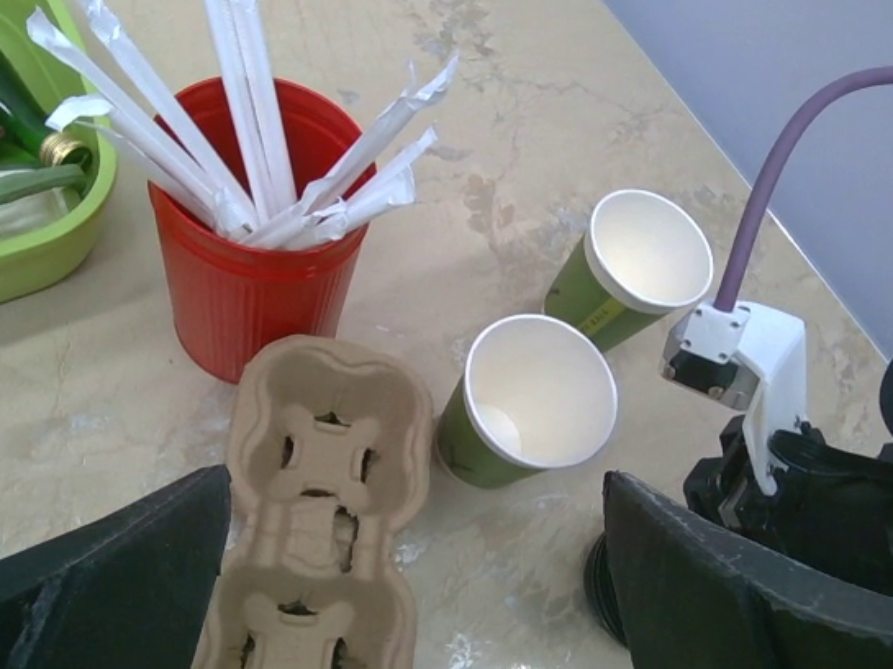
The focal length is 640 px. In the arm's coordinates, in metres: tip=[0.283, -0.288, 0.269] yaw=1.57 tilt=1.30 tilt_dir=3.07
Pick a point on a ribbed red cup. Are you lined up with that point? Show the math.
Ribbed red cup: pixel (240, 299)
Going straight down, the gripper lands at: (328, 588)
Gap right in the picture ≈ -0.058 m
Gap up in the picture ≈ 0.129 m
Picture right, in the arm's axes = (cos(yaw), sin(yaw)) = (cos(1.57), sin(1.57)) = (0.001, 1.000)
Picture up, in the arm's axes = (-sin(yaw), cos(yaw)) = (-1.000, 0.001)
Move = gap right × picture right + gap up × picture up = -0.058 × (0.001, 1.000) + 0.129 × (-1.000, 0.001) = (-0.129, -0.058) m
Goal = tip + move = (0.283, -0.288) + (-0.129, -0.058) = (0.154, -0.346) m
Length of the move = √((-0.129)² + (-0.058)²) = 0.141 m
Lined up (within 0.02 m)? 0.141 ≥ 0.02, so no
